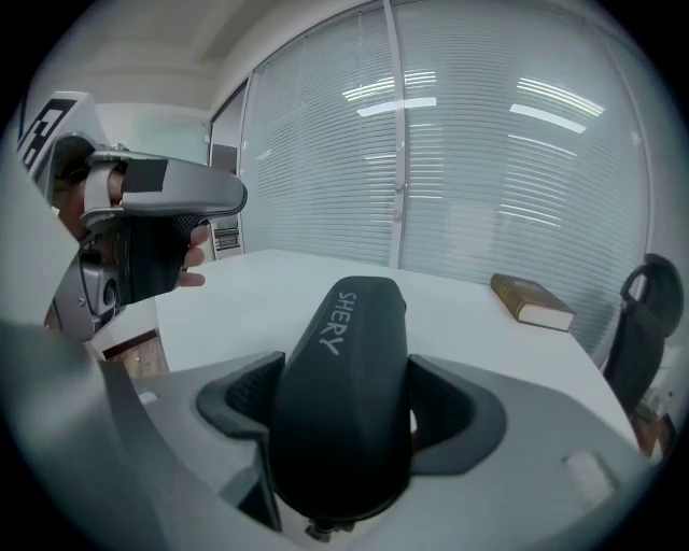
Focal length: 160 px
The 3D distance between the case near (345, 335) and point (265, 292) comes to 344 mm.
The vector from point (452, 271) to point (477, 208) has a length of 219 mm.
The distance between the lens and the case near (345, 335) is 98 mm.
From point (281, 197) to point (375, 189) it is 506 mm.
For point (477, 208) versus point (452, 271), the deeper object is point (452, 271).
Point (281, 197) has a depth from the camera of 771 mm.
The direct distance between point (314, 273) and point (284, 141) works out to 734 mm.
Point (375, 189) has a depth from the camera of 545 mm.
